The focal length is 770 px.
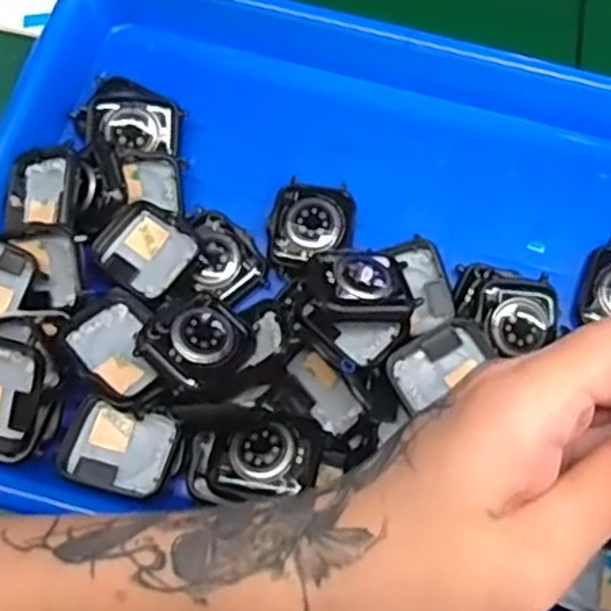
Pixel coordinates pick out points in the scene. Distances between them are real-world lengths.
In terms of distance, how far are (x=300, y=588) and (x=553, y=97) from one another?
255mm

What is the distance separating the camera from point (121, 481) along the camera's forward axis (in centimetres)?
31.2

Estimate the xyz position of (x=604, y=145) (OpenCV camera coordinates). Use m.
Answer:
(0.144, -0.077, 0.358)

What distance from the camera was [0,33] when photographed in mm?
408

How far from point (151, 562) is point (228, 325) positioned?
11.6 centimetres

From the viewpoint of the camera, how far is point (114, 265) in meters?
0.342

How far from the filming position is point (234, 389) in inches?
12.25

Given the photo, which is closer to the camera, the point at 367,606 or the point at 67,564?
the point at 367,606

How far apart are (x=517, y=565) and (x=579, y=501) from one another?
25 millimetres

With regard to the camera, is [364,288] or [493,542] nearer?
[493,542]

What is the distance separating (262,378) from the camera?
1.039ft

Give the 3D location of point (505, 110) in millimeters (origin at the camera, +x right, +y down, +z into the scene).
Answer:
(98, -95, 362)

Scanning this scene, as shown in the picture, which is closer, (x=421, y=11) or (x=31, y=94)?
(x=31, y=94)

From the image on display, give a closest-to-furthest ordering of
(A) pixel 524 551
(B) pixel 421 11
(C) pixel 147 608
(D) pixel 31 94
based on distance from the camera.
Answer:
(A) pixel 524 551
(C) pixel 147 608
(D) pixel 31 94
(B) pixel 421 11

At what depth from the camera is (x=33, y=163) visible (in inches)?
13.63

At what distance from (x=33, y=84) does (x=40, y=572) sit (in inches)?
8.75

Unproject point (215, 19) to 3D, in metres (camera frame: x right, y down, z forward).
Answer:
(-0.045, -0.142, 0.371)

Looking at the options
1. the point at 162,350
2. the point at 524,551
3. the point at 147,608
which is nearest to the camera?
the point at 524,551

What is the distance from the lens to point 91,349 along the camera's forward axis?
31.4cm

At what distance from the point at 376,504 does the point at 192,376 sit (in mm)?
119

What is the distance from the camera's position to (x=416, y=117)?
0.368m

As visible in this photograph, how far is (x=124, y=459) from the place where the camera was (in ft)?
1.045

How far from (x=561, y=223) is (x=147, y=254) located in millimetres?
195
